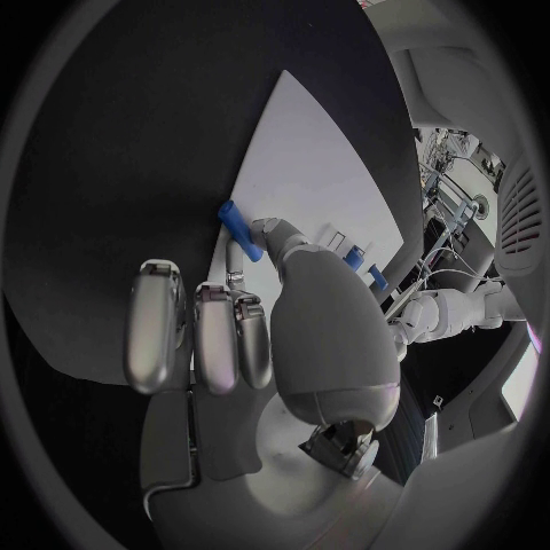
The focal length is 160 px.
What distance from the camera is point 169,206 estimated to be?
96 millimetres

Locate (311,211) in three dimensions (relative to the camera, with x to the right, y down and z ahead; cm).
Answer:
(4.0, -5.1, 14.7)

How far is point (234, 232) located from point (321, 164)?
8.9 cm

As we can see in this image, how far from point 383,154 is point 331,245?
112 mm

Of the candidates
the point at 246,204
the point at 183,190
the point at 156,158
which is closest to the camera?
the point at 156,158

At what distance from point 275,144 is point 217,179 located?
0.05 m

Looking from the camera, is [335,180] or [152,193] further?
[335,180]

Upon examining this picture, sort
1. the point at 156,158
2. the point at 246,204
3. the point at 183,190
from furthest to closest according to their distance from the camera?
1. the point at 246,204
2. the point at 183,190
3. the point at 156,158

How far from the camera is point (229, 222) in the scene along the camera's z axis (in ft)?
0.36

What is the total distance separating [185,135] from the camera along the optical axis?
0.241 ft

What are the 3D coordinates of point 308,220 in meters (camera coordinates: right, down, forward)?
(0.039, -0.044, 0.153)

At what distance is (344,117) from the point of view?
3.78 inches

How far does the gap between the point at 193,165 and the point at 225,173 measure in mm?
24

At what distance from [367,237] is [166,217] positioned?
0.26 metres

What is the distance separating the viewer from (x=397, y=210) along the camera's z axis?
20.6 cm

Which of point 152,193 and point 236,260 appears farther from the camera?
point 236,260

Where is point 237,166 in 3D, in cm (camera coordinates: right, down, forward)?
(-2.4, -6.2, 10.0)

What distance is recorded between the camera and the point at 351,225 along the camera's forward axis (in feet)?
0.59

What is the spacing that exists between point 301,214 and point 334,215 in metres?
0.04

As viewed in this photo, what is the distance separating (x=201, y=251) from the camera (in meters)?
0.13

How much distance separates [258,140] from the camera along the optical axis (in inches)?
3.53

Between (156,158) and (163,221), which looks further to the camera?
(163,221)

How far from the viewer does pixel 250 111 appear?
0.259ft
